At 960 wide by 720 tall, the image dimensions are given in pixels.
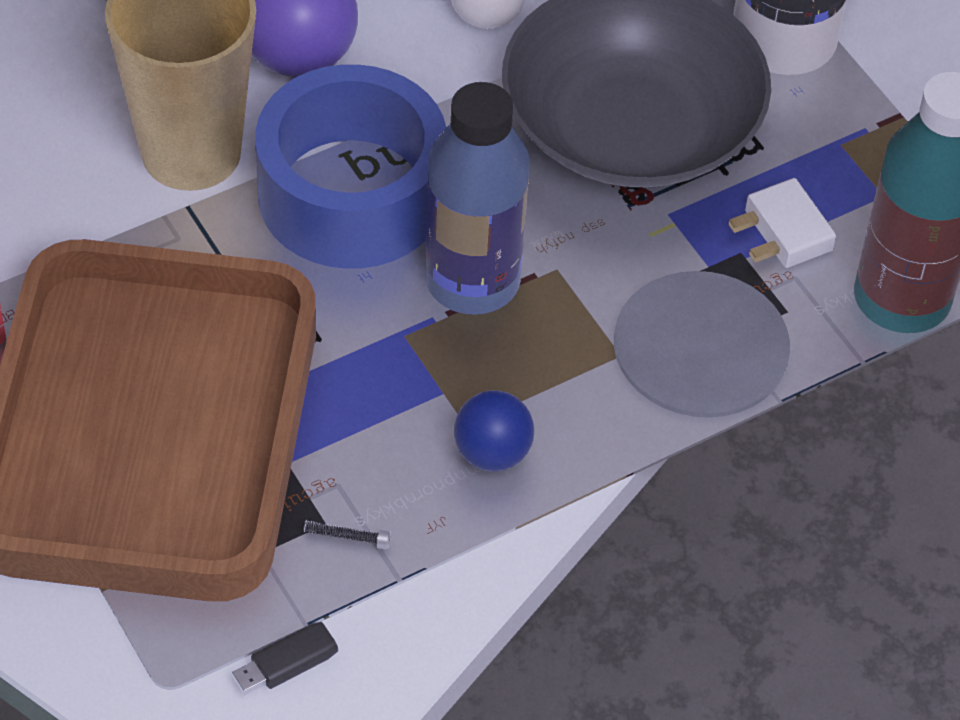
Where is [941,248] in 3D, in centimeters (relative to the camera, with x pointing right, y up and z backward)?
(22.9, 5.5, -137.2)

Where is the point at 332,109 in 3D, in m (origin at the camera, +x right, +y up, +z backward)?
(-0.078, 0.133, -1.468)

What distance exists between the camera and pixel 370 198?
140.6cm

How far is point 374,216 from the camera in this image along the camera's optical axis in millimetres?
1408

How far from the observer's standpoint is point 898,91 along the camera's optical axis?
1.530m

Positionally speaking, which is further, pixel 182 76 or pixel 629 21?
pixel 629 21

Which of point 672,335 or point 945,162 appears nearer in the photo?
point 945,162

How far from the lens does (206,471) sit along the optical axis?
135.8 cm

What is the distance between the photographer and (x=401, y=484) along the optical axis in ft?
4.467

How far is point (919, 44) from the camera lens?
1551 mm

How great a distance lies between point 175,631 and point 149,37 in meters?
0.329

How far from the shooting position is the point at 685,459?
2458mm

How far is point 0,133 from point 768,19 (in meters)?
0.420

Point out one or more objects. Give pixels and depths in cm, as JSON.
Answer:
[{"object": "bottle", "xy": [476, 203], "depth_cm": 135.2}]

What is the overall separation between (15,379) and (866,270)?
0.434 metres

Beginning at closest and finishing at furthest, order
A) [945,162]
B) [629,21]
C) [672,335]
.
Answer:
1. [945,162]
2. [672,335]
3. [629,21]

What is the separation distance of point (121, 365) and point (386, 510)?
0.158 m

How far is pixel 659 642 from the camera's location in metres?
2.346
